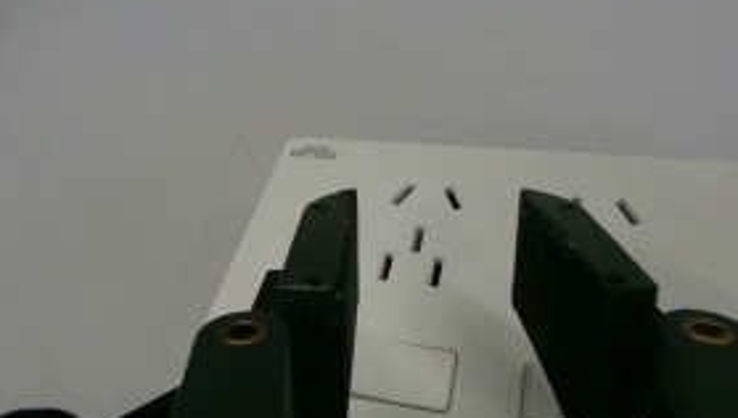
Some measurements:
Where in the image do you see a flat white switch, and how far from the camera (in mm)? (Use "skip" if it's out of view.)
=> 403,379, 125 millimetres
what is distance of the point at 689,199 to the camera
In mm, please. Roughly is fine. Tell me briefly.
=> 140 millimetres from the camera.
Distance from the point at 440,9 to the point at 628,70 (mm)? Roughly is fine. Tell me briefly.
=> approx 85 millimetres
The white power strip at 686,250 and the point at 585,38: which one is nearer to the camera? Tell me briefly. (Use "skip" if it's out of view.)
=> the white power strip at 686,250
